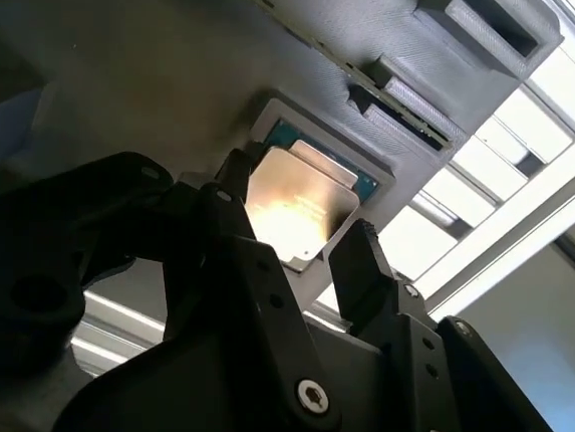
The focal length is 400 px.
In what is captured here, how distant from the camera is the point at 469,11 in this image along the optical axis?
0.11 meters

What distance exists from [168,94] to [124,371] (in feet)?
0.36

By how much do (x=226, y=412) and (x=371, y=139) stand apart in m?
0.12

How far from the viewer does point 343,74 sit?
0.14 metres

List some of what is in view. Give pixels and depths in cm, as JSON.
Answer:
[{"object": "cpu", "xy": [291, 208], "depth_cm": 14.8}]

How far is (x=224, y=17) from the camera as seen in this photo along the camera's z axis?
0.13 metres

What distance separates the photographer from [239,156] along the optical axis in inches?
5.64

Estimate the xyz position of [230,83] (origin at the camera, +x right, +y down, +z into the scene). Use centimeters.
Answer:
(-2.1, -4.8, 14.4)

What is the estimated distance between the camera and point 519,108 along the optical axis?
15.6 centimetres

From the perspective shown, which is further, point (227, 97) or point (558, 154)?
point (558, 154)

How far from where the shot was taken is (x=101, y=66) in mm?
140

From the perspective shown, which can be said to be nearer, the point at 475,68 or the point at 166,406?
the point at 166,406

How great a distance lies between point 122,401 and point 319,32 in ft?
0.41

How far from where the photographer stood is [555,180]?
6.82 inches

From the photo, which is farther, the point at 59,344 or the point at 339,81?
the point at 339,81

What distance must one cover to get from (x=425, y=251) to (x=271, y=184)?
93 mm

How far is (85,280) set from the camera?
0.294 ft

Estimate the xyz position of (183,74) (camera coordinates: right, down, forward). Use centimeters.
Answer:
(-3.7, -5.1, 14.2)
